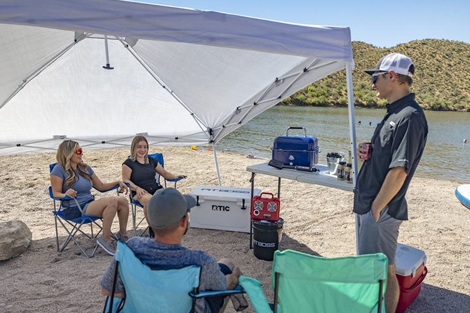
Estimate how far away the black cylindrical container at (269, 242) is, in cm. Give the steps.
Opposite edges: (267, 221), (267, 261)
Real size ≈ 36.6 cm
Apparent size = 261 - 221 = 40 px
Focal length ≈ 400 px
Distance from the camera = focal length × real size / apparent size = 400 × 36.6 / 40 = 366.0 cm
